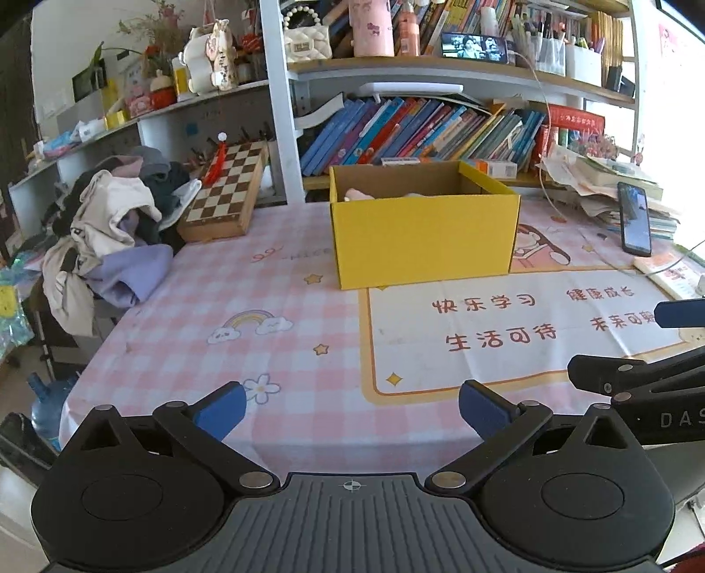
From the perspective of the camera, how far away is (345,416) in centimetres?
26.7

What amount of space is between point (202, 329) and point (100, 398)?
160mm

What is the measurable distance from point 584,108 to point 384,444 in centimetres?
117.8

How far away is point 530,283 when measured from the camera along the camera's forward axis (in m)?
0.405

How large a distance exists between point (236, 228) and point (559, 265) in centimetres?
56.8

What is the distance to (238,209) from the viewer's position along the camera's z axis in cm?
57.9

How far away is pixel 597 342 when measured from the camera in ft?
0.985

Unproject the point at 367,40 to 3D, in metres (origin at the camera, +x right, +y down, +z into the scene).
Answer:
(0.028, -0.535, 0.510)

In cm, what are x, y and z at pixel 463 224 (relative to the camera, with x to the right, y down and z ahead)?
(13.2, -9.6, 37.4)

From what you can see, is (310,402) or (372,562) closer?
(372,562)

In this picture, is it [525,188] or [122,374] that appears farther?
[525,188]

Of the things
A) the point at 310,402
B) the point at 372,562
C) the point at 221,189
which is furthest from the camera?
the point at 221,189

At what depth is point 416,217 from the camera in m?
0.365

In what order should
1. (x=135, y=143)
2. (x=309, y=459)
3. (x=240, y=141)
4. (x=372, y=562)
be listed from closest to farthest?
(x=372, y=562), (x=309, y=459), (x=240, y=141), (x=135, y=143)

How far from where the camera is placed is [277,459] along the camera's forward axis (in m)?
0.246

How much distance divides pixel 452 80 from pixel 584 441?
0.929 metres

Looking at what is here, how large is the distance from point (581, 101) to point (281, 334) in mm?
1161

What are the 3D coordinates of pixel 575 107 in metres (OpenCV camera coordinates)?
(0.740, -0.656, 0.765)

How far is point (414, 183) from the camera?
543 millimetres

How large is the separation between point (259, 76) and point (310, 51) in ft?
0.543

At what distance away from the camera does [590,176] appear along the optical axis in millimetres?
541

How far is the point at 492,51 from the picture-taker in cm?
51.8

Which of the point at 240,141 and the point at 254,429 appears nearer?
the point at 254,429
